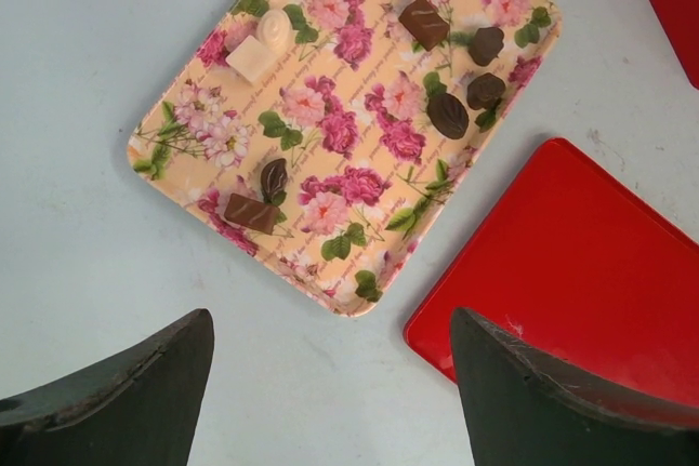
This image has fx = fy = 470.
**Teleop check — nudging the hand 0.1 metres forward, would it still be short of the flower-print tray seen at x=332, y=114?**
Yes

